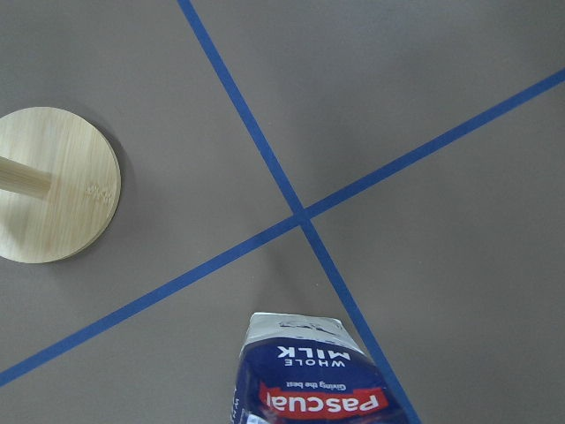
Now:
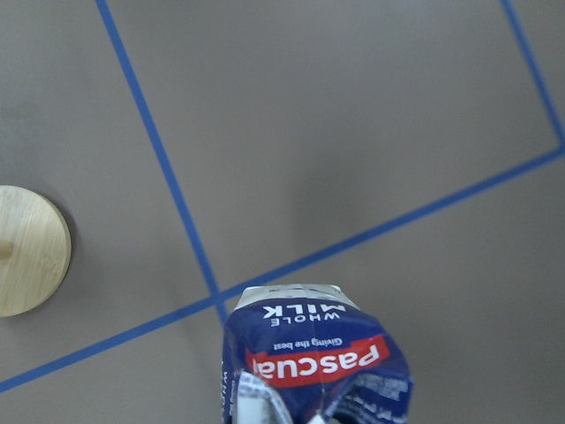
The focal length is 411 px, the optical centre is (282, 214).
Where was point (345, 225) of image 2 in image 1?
[442, 115]
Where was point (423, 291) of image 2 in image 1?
[543, 182]
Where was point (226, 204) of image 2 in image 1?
[298, 105]
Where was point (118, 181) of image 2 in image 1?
[168, 91]
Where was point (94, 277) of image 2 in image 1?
[152, 207]
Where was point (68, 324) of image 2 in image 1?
[126, 266]
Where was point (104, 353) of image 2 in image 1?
[174, 296]
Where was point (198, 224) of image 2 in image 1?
[268, 132]
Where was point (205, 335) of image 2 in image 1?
[293, 261]
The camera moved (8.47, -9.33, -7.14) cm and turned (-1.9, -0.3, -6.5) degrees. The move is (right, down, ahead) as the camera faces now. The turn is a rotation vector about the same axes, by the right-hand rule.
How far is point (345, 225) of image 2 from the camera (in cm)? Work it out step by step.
In image 1: (442, 115)
Lens distortion: small
With the camera's turn undone = (442, 115) rotated by (1.9, 0.3, 6.5) degrees = (457, 119)
Parallax in x = 457 - 345 = 112 px
Pixels from centre = 457 - 282 = 175 px
Depth = (focal length * move right - pixels from centre * move ahead) / parallax = (411 * 8.47 - 175 * (-7.14)) / 112 = (3481.17 - (-1249.5)) / 112 = 4730.67 / 112 = 42.2 cm
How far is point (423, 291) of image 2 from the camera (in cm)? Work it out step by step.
In image 1: (543, 182)
Lens distortion: small
With the camera's turn undone = (543, 182) rotated by (1.9, 0.3, 6.5) degrees = (549, 198)
Parallax in x = 549 - 423 = 126 px
Pixels from centre = 549 - 282 = 267 px
Depth = (focal length * move right - pixels from centre * move ahead) / parallax = (411 * 8.47 - 267 * (-7.14)) / 126 = (3481.17 - (-1906.38)) / 126 = 5387.55 / 126 = 42.8 cm
